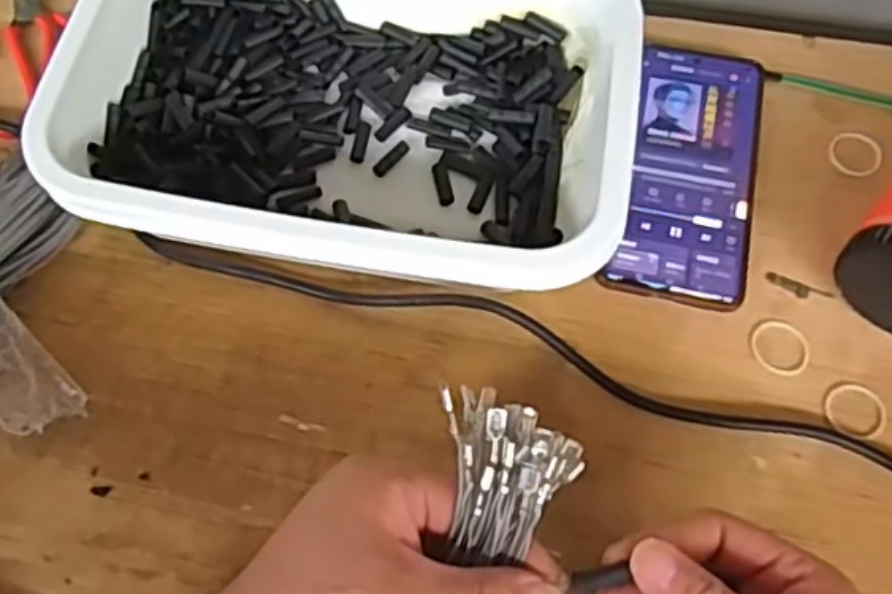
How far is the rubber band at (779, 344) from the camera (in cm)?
46.5
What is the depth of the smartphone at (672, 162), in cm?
51.2
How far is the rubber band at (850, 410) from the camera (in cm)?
44.8
